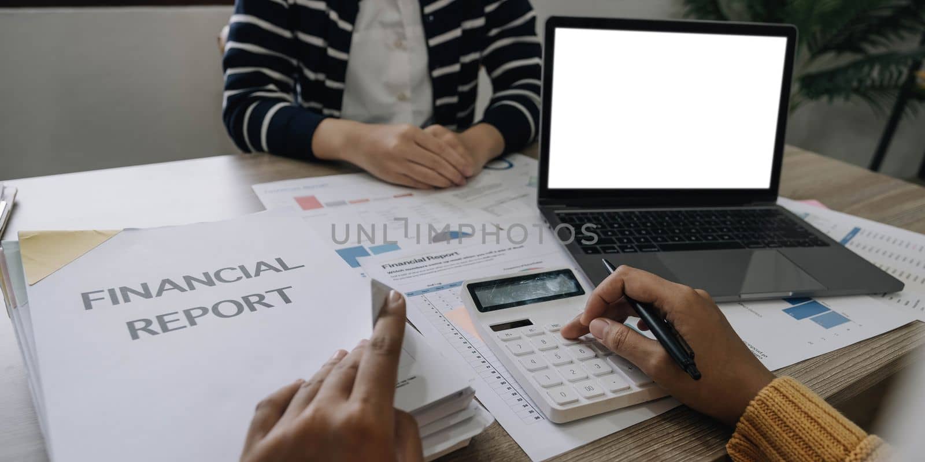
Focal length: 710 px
Would the laptop keyboard at (689, 230) be more than 600 millimetres from the camera in this shot? (yes/no)
yes
Would the black pen at (662, 332) be more than 1000 millimetres from the camera in this shot? (yes/no)
no
Would the laptop at (683, 158) be more than 300 millimetres from the camera in this shot? (yes/no)
yes
